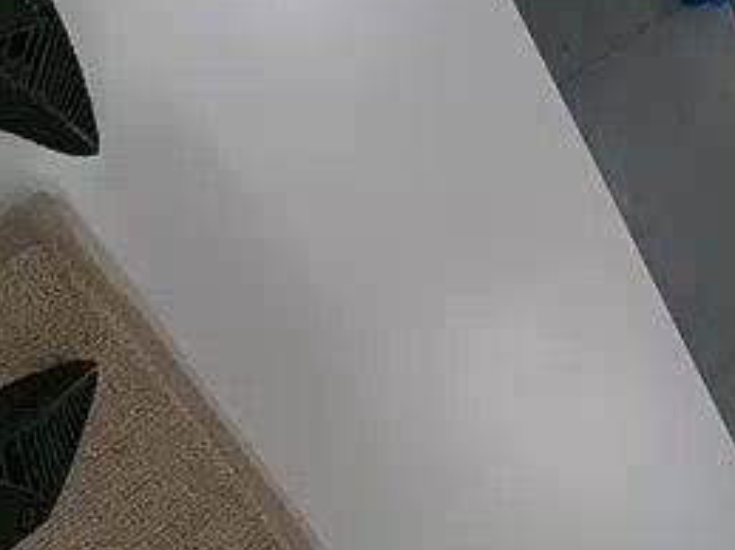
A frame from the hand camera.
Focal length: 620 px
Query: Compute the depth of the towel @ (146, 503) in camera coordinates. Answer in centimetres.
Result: Approximately 20.3 centimetres.
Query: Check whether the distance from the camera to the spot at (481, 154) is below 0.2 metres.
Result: no
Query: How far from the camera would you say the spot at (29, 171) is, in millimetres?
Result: Looks like 190 millimetres.
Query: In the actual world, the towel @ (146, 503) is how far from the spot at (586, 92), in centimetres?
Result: Just about 146.4 centimetres.
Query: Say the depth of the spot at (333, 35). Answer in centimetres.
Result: Looks like 24.4 centimetres.
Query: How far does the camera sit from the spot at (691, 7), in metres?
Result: 1.643 metres, roughly.
